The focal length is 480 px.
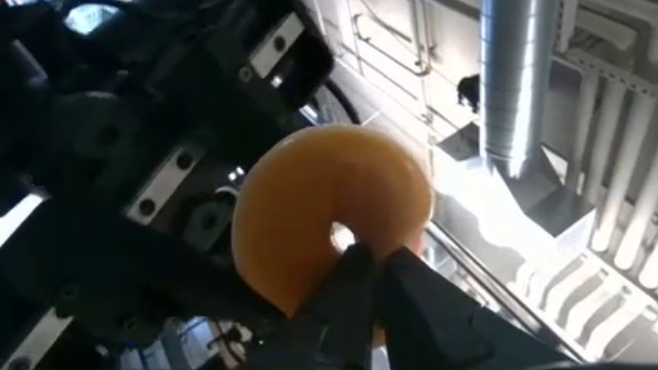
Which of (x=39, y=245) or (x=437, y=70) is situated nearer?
(x=39, y=245)

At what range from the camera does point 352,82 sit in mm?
5037

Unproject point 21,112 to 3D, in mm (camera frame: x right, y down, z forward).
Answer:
(-125, -30, 198)

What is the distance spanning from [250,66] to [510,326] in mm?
126

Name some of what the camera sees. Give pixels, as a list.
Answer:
- tan underside [345,239]

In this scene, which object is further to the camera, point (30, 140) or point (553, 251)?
point (553, 251)

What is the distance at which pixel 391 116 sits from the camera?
187.10 inches

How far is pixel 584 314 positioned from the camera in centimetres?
325.5

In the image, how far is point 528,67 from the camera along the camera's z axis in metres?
2.317

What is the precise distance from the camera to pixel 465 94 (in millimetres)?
3223

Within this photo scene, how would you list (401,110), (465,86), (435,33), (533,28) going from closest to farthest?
(533,28), (465,86), (435,33), (401,110)

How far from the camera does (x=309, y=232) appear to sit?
4.06 inches

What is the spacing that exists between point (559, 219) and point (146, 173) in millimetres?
3108

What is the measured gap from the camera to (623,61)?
2.280m

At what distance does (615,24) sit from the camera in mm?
2186

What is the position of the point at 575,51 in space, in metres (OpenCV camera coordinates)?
(1.234, -0.669, 2.379)

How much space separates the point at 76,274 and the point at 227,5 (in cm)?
10.6

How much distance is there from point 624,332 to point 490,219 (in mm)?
1181
